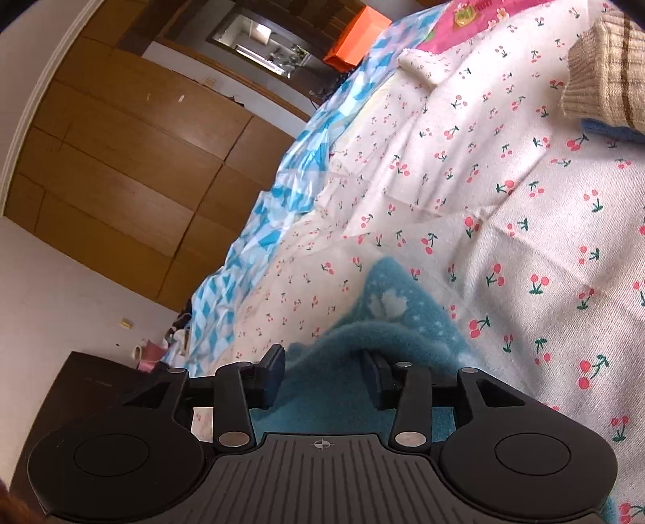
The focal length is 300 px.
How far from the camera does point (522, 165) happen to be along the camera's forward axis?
0.535 ft

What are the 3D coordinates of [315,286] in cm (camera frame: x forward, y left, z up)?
(35.8, 0.9, -0.9)

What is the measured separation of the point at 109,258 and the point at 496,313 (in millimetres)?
2563

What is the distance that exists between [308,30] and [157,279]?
103.17 inches

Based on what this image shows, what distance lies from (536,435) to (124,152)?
2.426 m

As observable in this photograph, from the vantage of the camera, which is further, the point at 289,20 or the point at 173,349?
the point at 289,20

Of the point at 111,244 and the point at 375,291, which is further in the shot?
the point at 111,244

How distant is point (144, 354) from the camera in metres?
1.413

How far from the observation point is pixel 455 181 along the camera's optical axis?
226 millimetres

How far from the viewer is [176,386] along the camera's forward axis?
75mm

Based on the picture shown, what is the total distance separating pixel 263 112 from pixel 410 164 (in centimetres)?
229.0

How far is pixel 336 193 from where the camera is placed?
0.451 m

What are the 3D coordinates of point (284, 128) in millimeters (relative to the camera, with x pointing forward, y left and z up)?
(2047, 289, 1123)

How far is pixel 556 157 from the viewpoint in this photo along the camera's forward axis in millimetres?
139

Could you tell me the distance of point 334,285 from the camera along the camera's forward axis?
0.326 meters

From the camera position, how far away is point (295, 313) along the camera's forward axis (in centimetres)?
38.5

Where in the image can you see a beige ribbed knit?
(601,73)

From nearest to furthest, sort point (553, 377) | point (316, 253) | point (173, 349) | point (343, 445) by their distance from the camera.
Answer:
point (343, 445) < point (553, 377) < point (316, 253) < point (173, 349)
